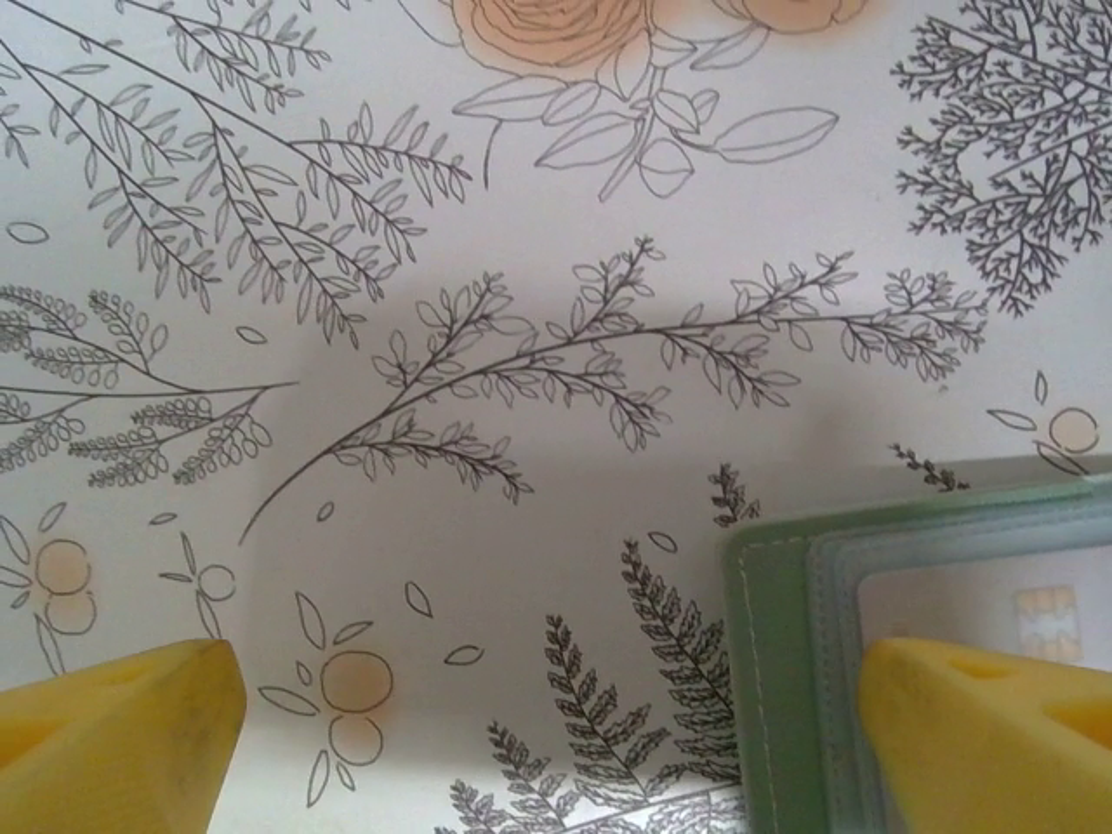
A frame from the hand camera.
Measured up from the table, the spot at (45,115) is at 0 centimetres.
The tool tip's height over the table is 2 centimetres.
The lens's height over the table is 11 centimetres.
